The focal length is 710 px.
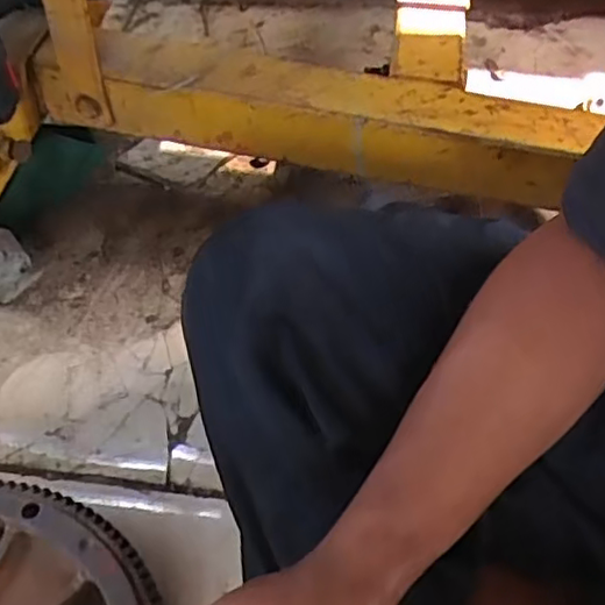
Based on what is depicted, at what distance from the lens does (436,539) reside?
36.2cm

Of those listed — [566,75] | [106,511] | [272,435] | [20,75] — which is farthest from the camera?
[566,75]

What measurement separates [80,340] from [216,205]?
209mm

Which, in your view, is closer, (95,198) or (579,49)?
(95,198)

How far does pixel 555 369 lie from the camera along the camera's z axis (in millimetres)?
390

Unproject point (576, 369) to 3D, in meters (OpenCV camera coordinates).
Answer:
(0.156, 0.038, 0.393)

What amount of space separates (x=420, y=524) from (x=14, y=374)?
445 millimetres

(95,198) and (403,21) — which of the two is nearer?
(403,21)

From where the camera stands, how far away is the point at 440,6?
2.323ft

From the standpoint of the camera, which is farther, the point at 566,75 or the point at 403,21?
the point at 566,75

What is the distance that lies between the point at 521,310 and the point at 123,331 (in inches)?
16.32

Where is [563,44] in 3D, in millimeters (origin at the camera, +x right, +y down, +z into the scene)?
(361, -357, 934)

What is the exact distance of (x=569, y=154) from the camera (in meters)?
0.593

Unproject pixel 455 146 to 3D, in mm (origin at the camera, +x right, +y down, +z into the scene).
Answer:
(136, -139, 612)

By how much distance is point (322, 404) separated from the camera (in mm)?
410

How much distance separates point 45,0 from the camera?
23.80 inches

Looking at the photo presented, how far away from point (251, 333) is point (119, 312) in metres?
0.315

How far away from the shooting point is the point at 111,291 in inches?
28.17

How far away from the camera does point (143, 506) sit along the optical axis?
1.902 feet

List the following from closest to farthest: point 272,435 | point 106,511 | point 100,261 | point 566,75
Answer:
1. point 272,435
2. point 106,511
3. point 100,261
4. point 566,75

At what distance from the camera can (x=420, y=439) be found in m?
0.374

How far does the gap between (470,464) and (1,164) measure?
49.5cm

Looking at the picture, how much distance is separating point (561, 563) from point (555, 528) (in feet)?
0.071
